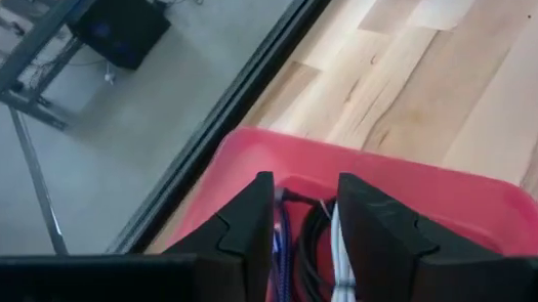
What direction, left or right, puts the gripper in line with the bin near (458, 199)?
Right.

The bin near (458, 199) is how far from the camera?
The camera is 18 centimeters from the bin near (458, 199).

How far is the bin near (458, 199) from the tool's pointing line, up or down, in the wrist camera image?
It's 4 centimeters down.

